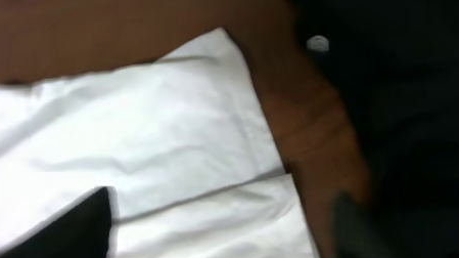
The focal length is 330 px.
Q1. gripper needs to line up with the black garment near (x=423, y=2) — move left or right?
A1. right

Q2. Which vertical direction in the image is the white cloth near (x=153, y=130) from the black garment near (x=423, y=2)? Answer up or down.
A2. down

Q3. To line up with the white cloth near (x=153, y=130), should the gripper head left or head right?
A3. left

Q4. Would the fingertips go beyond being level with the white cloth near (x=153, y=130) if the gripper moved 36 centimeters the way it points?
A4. yes

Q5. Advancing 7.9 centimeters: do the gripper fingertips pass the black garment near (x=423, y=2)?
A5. no

